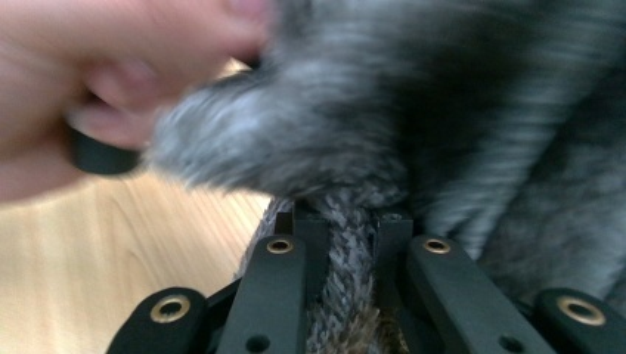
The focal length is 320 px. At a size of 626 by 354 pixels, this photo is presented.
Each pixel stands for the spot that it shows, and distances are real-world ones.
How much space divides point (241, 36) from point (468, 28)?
2.26 inches

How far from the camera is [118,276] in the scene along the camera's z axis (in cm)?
18.8

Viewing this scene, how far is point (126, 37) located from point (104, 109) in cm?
2.9

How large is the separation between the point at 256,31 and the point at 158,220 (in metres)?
0.166

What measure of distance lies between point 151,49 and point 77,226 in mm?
186

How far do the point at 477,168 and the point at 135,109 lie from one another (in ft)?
0.311

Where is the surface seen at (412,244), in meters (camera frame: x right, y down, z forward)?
(0.023, 0.015, 0.073)

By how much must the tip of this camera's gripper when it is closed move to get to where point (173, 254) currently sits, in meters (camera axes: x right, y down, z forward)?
(-0.094, 0.041, 0.084)

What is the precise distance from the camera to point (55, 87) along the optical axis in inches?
3.18

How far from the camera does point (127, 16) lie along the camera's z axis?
2.87 inches

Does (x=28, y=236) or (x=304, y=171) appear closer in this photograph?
(x=304, y=171)

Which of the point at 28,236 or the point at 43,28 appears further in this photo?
the point at 28,236

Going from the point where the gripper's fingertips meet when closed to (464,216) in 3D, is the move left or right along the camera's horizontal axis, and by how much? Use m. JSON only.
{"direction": "right", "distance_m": 0.029}

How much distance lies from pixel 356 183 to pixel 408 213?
0.61 inches

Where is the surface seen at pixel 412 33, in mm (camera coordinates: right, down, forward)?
(22, -32, 71)

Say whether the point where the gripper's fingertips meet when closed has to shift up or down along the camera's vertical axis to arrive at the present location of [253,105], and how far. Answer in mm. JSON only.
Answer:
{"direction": "up", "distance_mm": 23}

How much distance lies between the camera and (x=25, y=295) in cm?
18.3

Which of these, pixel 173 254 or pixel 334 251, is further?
pixel 173 254

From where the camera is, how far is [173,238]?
8.00 inches

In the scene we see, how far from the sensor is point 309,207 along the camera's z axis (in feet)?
0.272

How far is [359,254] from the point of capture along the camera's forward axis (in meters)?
0.079

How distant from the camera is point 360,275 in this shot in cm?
7.9

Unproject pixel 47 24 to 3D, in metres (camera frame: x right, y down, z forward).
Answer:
(-0.057, -0.033, 0.069)

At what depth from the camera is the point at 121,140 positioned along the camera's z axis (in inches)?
3.93

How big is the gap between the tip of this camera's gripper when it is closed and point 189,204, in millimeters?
143
